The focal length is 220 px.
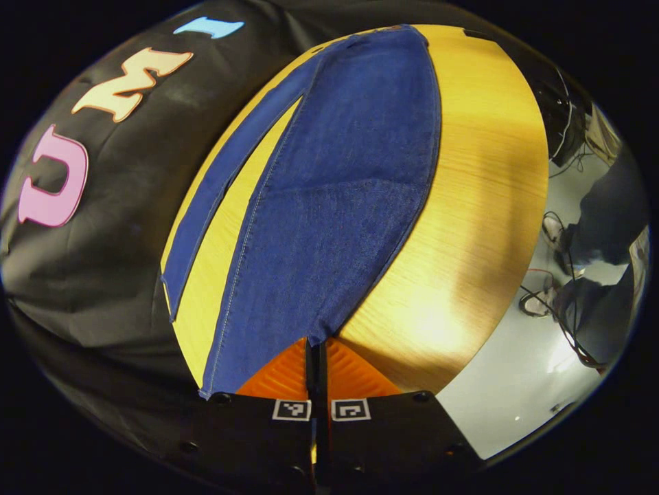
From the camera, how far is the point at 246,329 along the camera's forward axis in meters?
0.195

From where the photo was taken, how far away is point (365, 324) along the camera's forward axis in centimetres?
13.0

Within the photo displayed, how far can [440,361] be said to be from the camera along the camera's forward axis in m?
0.095

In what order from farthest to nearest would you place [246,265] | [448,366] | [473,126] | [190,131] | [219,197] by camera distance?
[190,131]
[219,197]
[246,265]
[473,126]
[448,366]

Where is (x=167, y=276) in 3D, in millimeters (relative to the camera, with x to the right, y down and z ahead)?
(-412, 82, 447)

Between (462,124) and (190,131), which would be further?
(190,131)

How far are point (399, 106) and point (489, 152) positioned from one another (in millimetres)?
101

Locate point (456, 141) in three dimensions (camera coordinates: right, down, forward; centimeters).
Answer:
(9.1, -8.6, 12.1)

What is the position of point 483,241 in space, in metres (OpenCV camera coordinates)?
(0.085, -0.004, 0.100)

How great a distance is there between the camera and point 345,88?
0.692 ft

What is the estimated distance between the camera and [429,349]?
0.333 feet

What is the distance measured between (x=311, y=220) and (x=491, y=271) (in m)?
0.139

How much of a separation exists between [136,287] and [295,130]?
0.756 metres

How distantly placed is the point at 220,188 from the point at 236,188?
0.062 meters

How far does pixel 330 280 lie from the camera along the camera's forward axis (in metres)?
0.152

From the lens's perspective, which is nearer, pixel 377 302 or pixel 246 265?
pixel 377 302

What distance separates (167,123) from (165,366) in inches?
35.18

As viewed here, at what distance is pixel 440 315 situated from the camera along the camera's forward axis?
10.5 cm

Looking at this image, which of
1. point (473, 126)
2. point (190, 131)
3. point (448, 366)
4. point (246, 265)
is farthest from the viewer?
point (190, 131)

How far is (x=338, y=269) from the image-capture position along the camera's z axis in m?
0.151

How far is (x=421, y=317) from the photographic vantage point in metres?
0.111

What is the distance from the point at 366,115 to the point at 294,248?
0.534 feet
